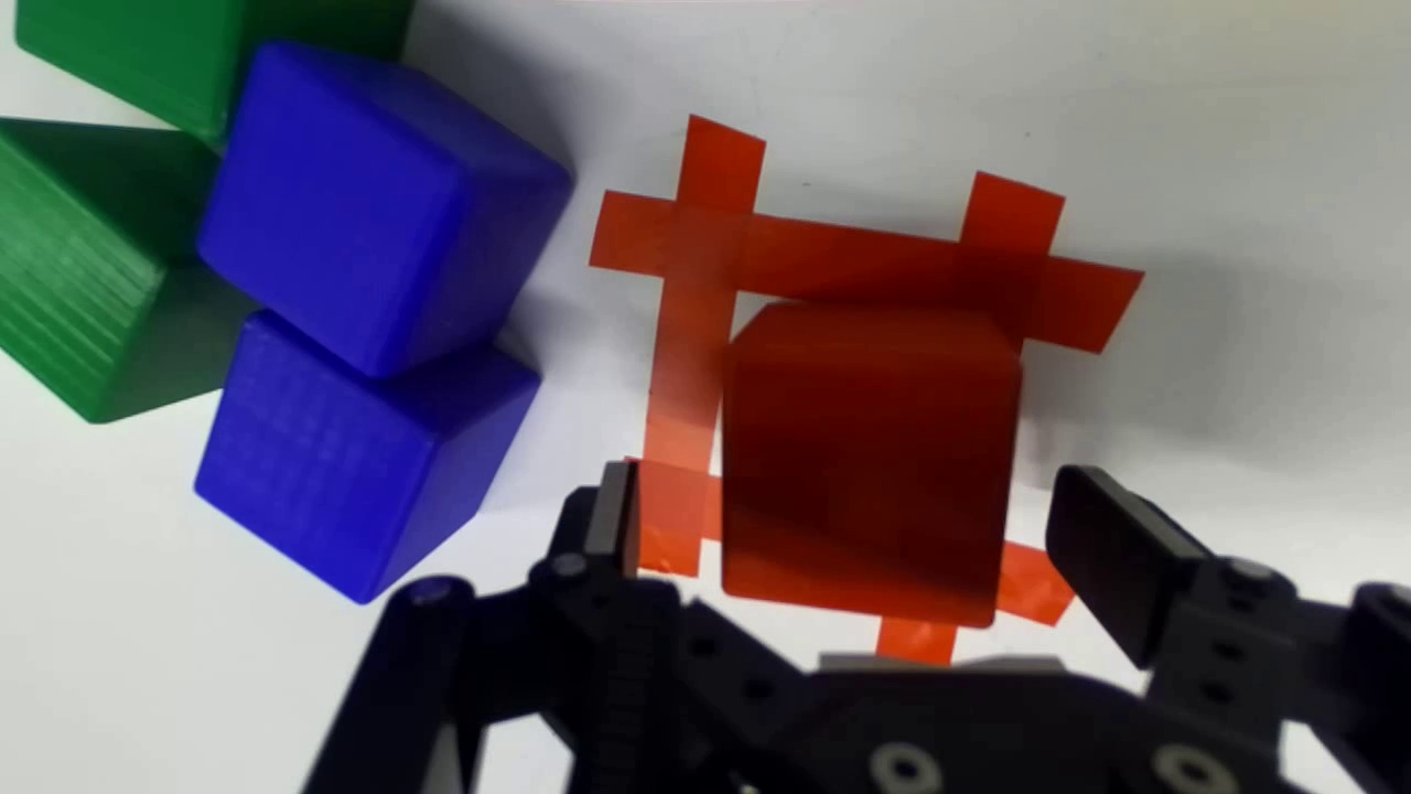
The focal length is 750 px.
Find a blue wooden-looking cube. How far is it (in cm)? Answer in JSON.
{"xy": [384, 213], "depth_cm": 13.9}
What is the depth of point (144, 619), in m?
0.26
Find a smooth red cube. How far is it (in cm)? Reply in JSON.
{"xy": [869, 389], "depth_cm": 12.3}
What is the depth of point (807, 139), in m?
0.17
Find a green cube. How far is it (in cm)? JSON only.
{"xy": [119, 312], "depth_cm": 16.2}
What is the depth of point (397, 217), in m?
0.14
